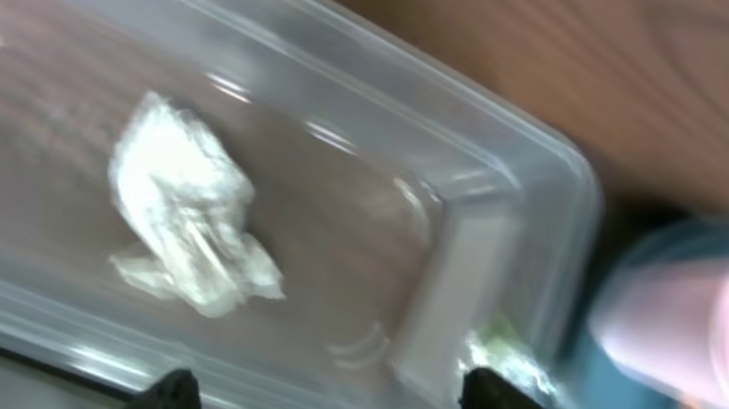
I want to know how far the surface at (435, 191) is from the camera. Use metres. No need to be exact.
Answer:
About 0.27 m from the camera.
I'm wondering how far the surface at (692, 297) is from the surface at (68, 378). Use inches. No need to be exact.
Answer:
Best guess: 12 in.
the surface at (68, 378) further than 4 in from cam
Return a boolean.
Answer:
True
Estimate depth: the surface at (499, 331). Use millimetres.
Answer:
It's about 193 mm away.
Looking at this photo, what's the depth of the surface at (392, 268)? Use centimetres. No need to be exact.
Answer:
The camera is 26 cm from the surface at (392, 268).
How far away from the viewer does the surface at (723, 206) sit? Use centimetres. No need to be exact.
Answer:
About 34 cm.
